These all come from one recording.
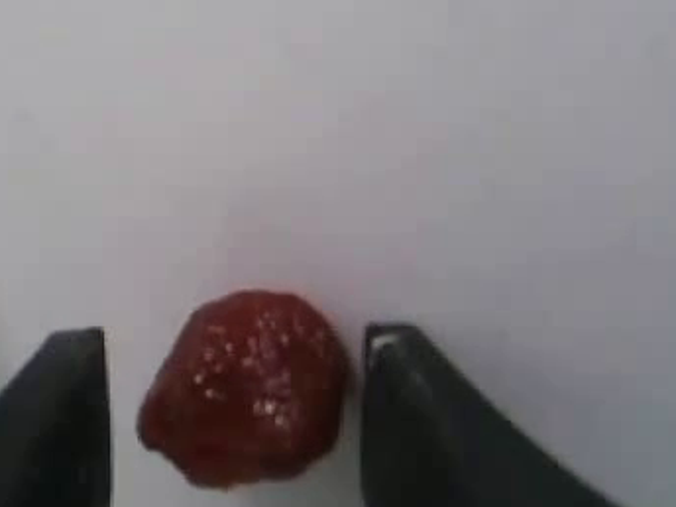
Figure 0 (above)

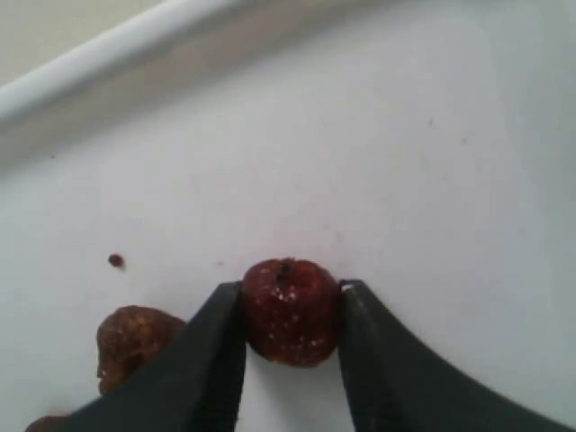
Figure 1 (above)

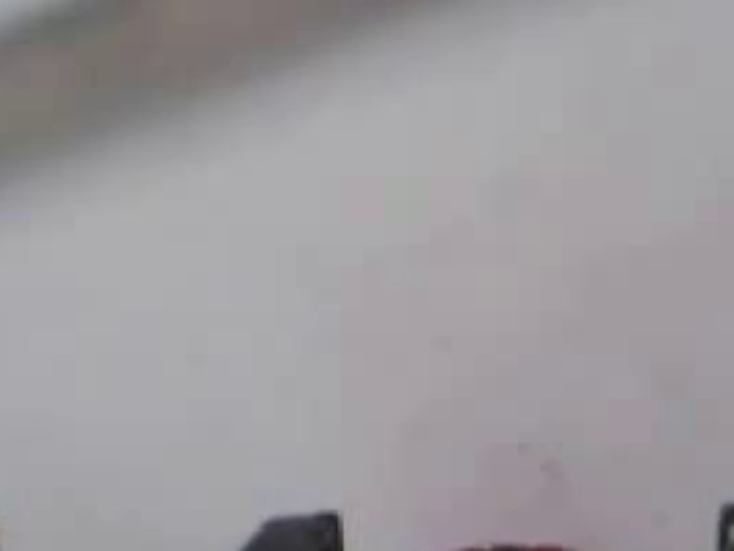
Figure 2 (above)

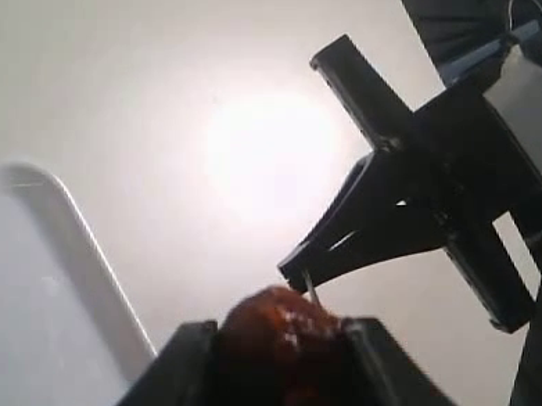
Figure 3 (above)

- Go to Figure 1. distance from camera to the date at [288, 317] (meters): 0.104
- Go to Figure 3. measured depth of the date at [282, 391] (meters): 0.107
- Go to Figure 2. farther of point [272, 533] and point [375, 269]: point [375, 269]
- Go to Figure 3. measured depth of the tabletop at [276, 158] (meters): 0.549
